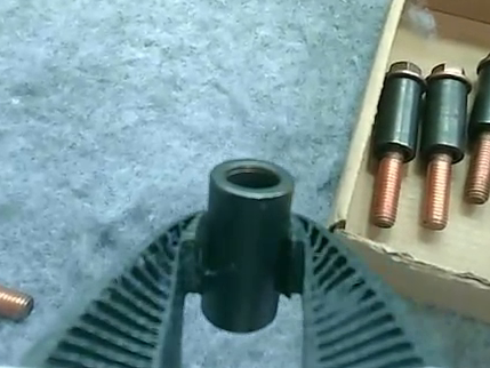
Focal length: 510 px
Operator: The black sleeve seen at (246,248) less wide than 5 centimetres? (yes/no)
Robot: yes
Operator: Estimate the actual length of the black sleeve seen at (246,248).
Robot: approx. 4.1 centimetres
